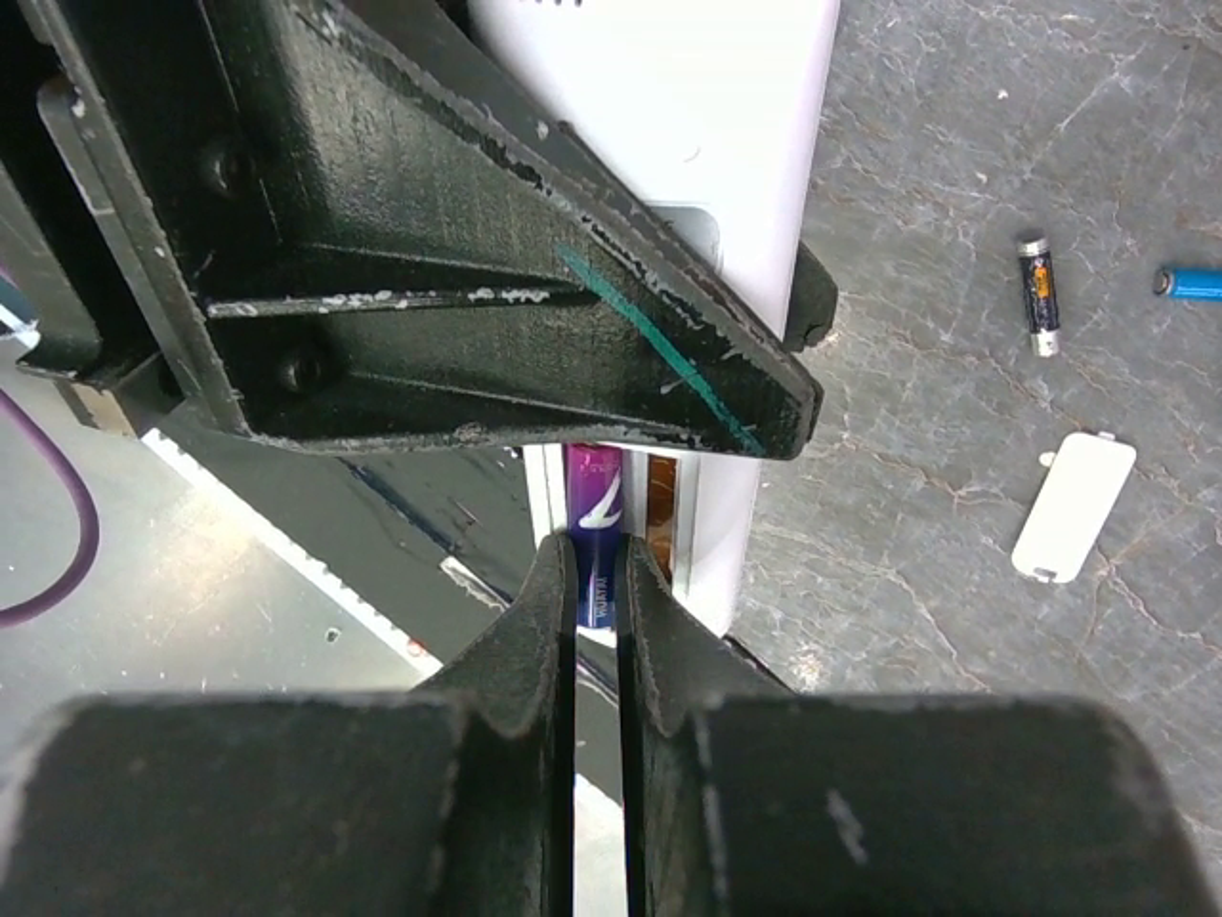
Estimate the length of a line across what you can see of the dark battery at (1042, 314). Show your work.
Physical size ≈ 4.2 cm
Edge pixels: (1032, 241), (1048, 356)
Size in the image = sqrt((1048 - 1032)^2 + (356 - 241)^2) = 116 px
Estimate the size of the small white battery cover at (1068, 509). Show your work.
Physical size ≈ 6.2 cm
Edge pixels: (1035, 577), (1107, 434)
Size in the image = sqrt((1107 - 1035)^2 + (577 - 434)^2) = 160 px
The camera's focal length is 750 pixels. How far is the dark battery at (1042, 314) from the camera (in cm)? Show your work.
Distance from the camera = focal length * physical size / size in the image = 750 * 4.2 / 116 = 27.2 cm
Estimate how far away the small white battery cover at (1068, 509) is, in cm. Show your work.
Distance from the camera = focal length * physical size / size in the image = 750 * 6.2 / 160 = 29.1 cm
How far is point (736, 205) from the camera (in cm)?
9.1
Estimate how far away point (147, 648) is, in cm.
40.1
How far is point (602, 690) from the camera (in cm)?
36.1
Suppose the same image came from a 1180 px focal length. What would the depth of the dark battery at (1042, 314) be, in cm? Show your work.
Distance from the camera = focal length * physical size / size in the image = 1180 * 4.2 / 116 = 42.7 cm
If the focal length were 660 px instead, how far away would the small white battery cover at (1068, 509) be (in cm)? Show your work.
Distance from the camera = focal length * physical size / size in the image = 660 * 6.2 / 160 = 25.6 cm
